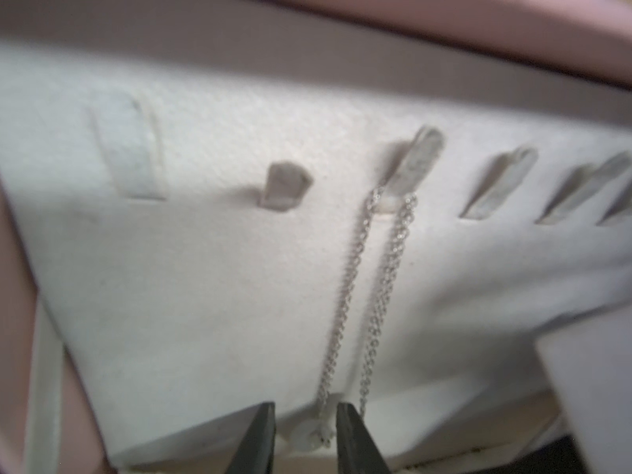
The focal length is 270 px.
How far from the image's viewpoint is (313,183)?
0.062 meters

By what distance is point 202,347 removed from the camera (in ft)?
0.254

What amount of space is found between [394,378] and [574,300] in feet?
0.250

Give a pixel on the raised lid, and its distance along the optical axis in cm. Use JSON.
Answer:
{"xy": [168, 267], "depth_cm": 6.3}

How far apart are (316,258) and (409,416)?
0.104m

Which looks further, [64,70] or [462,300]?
[462,300]

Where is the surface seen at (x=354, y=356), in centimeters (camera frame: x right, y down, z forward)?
(1.4, 4.1, 9.7)

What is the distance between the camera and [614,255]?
0.102m

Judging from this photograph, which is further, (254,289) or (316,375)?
(316,375)

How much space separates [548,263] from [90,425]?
0.157m

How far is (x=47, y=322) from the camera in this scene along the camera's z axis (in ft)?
0.193

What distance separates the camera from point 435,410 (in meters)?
0.132

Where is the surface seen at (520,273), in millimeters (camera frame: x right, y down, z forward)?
(70, 12, 95)

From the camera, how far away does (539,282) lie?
3.92 inches

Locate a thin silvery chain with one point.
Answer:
[348, 287]

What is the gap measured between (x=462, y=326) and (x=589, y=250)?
4.8cm

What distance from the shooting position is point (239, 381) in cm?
8.8

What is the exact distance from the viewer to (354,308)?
0.281 ft

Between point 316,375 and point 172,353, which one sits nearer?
point 172,353
